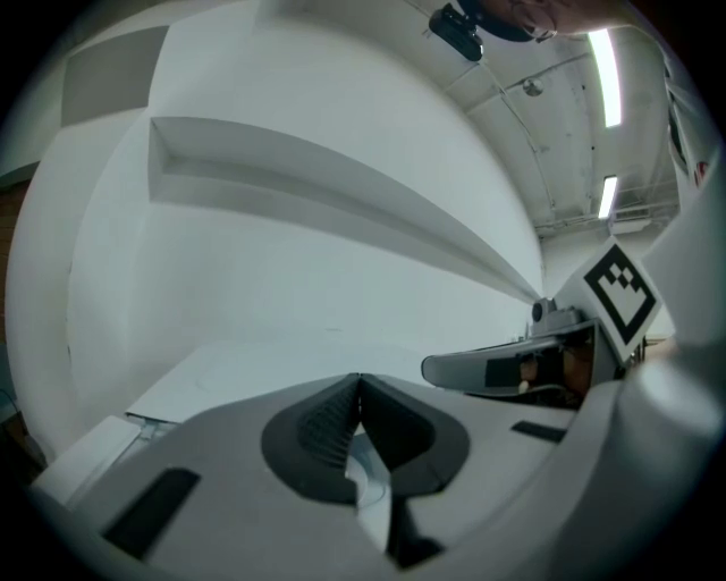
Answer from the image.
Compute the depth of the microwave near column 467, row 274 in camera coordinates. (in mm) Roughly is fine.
I can't spot any microwave.
Do you have the white wall in sight?
yes
Say the depth of the point at column 357, row 161. (in mm) Roughly is fine.
about 369 mm
